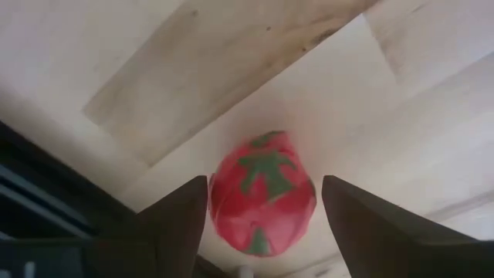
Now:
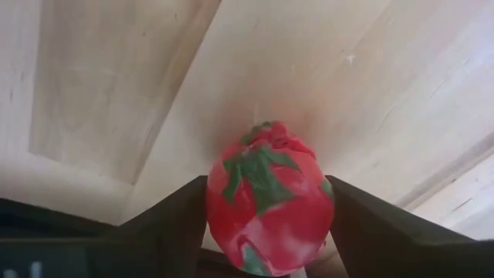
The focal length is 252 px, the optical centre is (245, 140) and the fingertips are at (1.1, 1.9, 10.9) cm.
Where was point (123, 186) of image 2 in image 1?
[140, 166]
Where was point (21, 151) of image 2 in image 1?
[74, 109]
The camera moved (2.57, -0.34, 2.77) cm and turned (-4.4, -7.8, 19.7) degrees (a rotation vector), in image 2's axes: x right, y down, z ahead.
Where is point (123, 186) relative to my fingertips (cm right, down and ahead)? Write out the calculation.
Match in image 1: (140, 166)
Lens distortion: small
Corrected for the turn = (140, 166) rotated by (4.4, 7.8, -19.7) degrees = (189, 173)
Shift in x = 189 - 123 = 66 px
Pixels from centre = 189 - 245 = -56 px
Depth = (focal length · move right - pixels from centre · move ahead) / shift = (252 · 2.57 - (-56) · 2.77) / 66 = (647.64 - (-155.12)) / 66 = 802.76 / 66 = 12.2 cm
Right of the camera = (x - centre x) · depth / focal length = (123 - 245) · 12.2 / 252 = -5.9 cm
Down from the camera = (y - centre y) · depth / focal length = (186 - 140) · 12.2 / 252 = 2.2 cm
Offset = (right, down, depth) - fingertips = (-5.9, 2.2, 12.2) - (1.1, 1.9, 10.9) = (-7.0, 0.3, 1.3) cm
Would closing now pinch that exact spot? no
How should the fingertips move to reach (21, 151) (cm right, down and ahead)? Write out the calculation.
Match in image 1: (74, 109)
Lens distortion: small
Corrected for the turn = (74, 109) rotated by (4.4, 7.8, -19.7) degrees = (116, 142)
Shift in x = 116 - 21 = 95 px
Pixels from centre = 116 - 245 = -129 px
Depth = (focal length · move right - pixels from centre · move ahead) / shift = (252 · 2.57 - (-129) · 2.77) / 95 = (647.64 - (-357.33)) / 95 = 1004.97 / 95 = 10.6 cm
Right of the camera ≈ -9.6 cm
Down from the camera ≈ 0.5 cm
Offset = (right, down, depth) - fingertips = (-9.6, 0.5, 10.6) - (1.1, 1.9, 10.9) = (-10.7, -1.4, -0.3) cm
Would closing now pinch that exact spot? no
